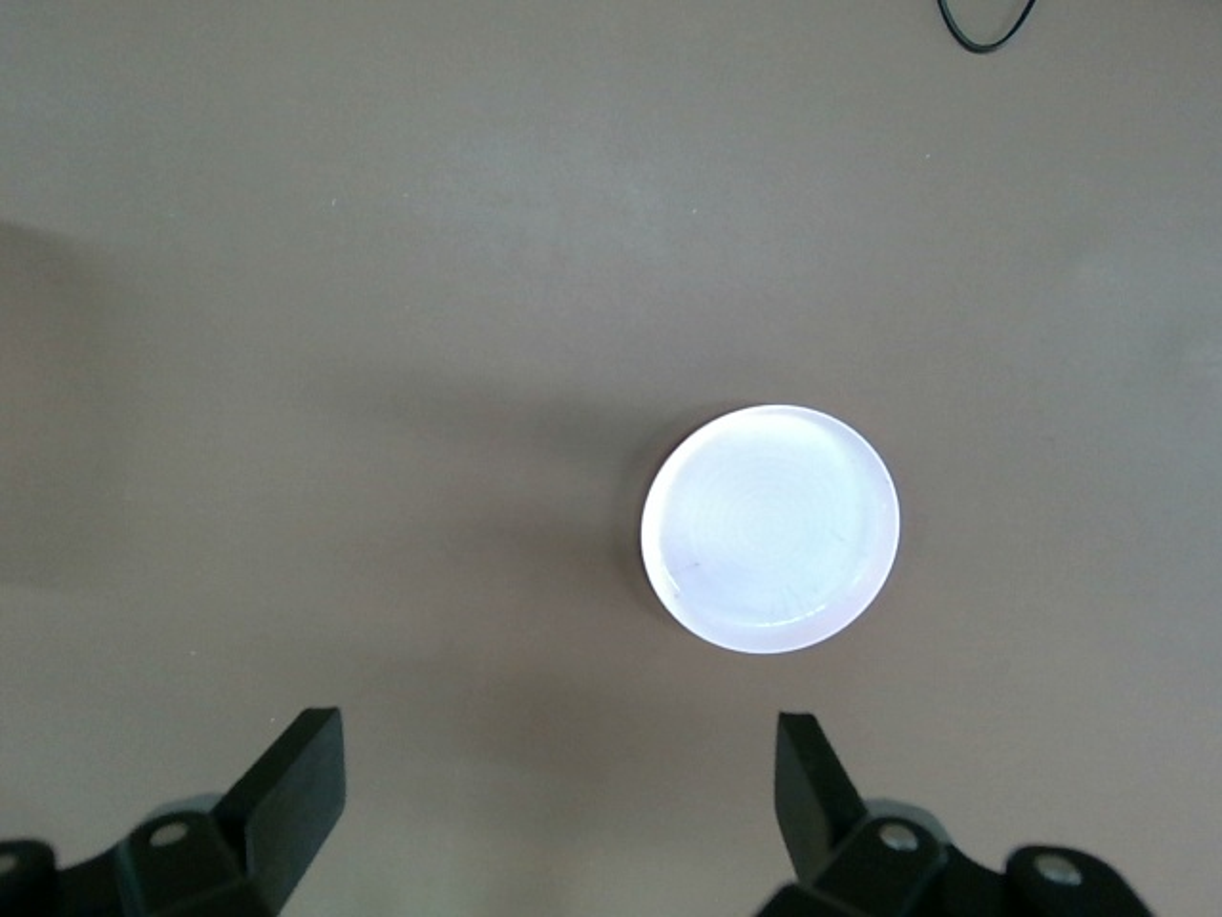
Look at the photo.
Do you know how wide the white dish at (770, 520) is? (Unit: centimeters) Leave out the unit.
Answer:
18.2
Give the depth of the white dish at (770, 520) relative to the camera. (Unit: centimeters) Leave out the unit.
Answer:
53.5
